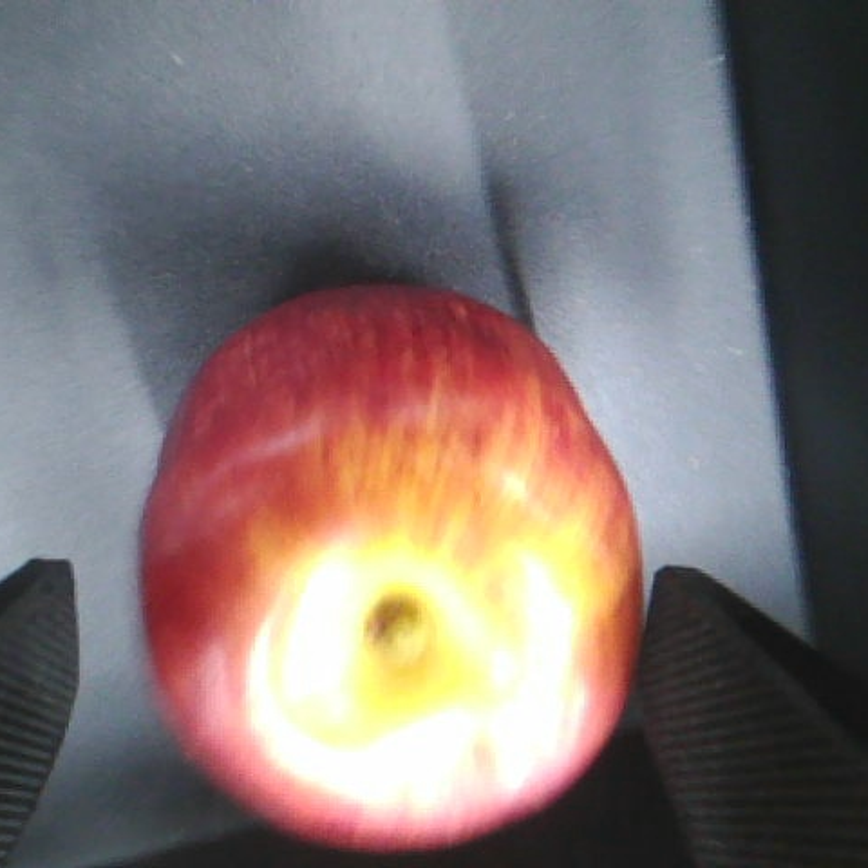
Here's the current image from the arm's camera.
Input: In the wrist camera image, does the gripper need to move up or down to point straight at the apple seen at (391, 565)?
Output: Up
